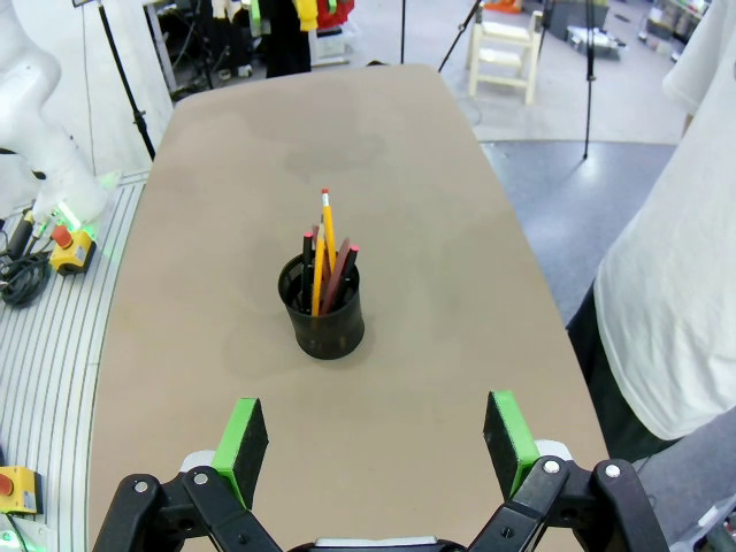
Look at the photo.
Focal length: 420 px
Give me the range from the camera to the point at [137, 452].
0.406 m

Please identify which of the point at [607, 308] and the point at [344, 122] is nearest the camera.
The point at [607, 308]

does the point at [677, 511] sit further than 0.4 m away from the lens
Yes

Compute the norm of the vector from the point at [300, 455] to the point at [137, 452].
0.197 m

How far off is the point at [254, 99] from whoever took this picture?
0.811 m

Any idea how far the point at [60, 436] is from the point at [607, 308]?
0.919 m

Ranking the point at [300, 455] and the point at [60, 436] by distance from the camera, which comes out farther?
The point at [60, 436]

